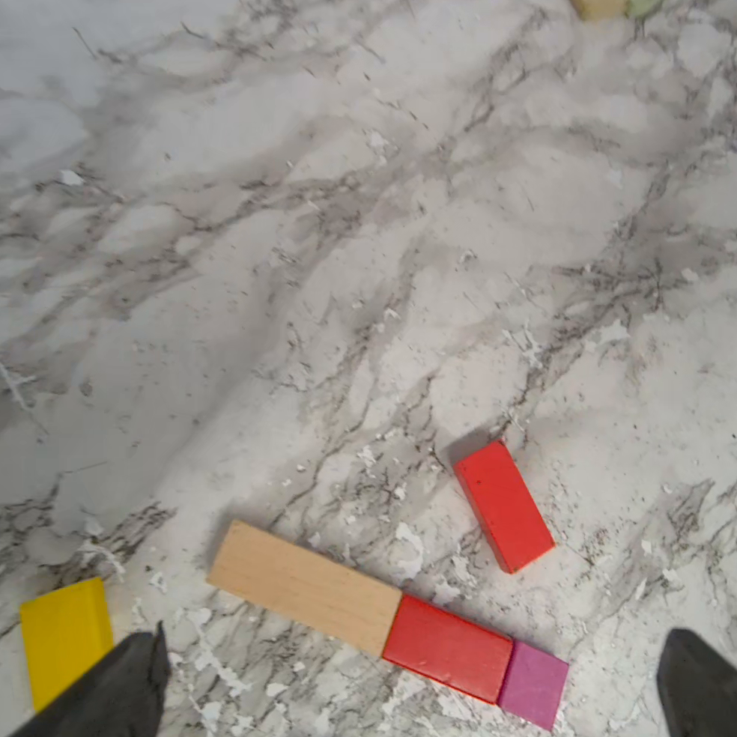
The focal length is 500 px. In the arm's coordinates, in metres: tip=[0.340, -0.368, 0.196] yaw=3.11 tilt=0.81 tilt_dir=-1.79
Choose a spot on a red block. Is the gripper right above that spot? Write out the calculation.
Red block: pixel (437, 645)
Going straight down, the gripper lands at: (340, 586)
Offset right in the picture ≈ 0.047 m
Offset up in the picture ≈ -0.026 m
Picture right, in the arm's axes = (cos(yaw), sin(yaw)) = (cos(3.11), sin(3.11)) = (-1.000, 0.032)
Picture up, in the arm's axes = (-sin(yaw), cos(yaw)) = (-0.032, -1.000)
Move = offset right × picture right + offset up × picture up = 0.047 × (-1.000, 0.032) + (-0.026) × (-0.032, -1.000) = (-0.046, 0.028) m
New position = tip + move = (0.340, -0.368) + (-0.046, 0.028) = (0.294, -0.340) m
Length of the move = √((-0.046)² + 0.028²) = 0.054 m
Lined up (within 0.02 m)? 0.054 ≥ 0.02, so no
